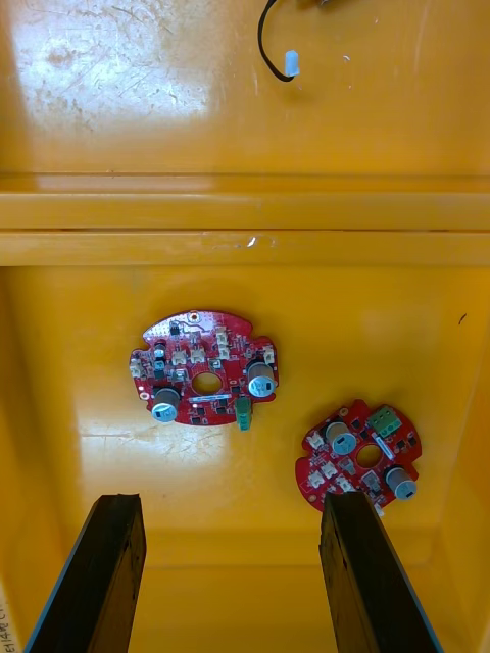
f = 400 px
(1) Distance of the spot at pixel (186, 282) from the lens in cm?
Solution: I'd estimate 24.2 cm.
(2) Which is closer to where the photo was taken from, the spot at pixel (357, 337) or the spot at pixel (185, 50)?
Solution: The spot at pixel (185, 50) is nearer the lens.
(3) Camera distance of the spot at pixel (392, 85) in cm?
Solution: The depth is 20.5 cm.
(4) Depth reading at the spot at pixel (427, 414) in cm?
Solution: Somewhere near 27.7 cm.
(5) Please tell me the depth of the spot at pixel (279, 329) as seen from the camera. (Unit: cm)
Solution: I'd estimate 25.3 cm.
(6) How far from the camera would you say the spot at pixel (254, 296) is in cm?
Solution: About 24.6 cm.
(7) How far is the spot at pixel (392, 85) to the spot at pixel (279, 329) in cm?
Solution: I'd say 14.7 cm.
